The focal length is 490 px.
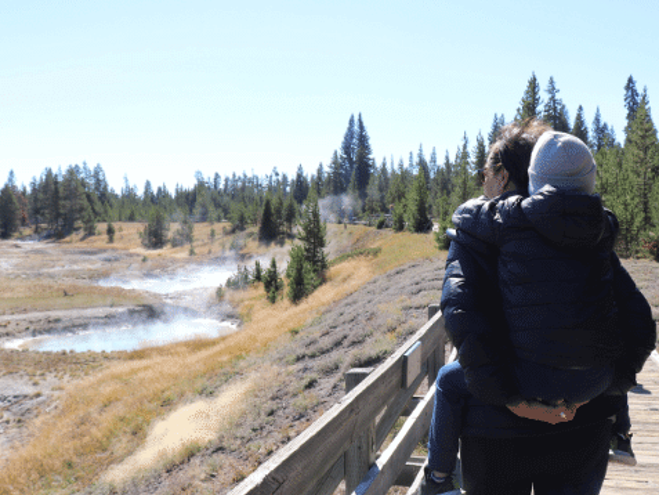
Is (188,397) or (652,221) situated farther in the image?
(652,221)

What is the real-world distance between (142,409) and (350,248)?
43590 mm

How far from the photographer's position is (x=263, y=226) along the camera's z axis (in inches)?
3089

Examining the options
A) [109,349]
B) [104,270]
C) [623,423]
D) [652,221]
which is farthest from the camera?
[104,270]

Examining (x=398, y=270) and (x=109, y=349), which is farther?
(x=109, y=349)

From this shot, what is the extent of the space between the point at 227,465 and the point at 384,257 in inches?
1275

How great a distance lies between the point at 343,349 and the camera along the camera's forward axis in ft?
49.0

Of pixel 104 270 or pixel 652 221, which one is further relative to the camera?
pixel 104 270

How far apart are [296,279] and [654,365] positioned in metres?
29.5

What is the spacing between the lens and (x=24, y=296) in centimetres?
5392

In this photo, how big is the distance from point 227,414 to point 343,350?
364 cm

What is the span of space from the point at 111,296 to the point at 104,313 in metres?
8.11

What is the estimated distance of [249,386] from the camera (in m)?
15.7

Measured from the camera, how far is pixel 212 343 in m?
32.5

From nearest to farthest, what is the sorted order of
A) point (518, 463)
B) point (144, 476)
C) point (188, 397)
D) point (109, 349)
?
point (518, 463), point (144, 476), point (188, 397), point (109, 349)

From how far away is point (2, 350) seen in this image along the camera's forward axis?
115 ft

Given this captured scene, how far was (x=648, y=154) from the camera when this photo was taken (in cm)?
3842

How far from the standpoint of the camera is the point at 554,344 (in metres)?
1.58

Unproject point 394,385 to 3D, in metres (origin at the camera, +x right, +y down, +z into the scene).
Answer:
(0.49, 1.03, 3.64)

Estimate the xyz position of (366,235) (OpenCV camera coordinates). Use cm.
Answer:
(489, -152, 6223)

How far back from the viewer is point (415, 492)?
2367 millimetres

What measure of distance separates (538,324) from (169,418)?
55.4 feet

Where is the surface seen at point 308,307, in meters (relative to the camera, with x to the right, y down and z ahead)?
(-1.18, 3.63, 29.90)
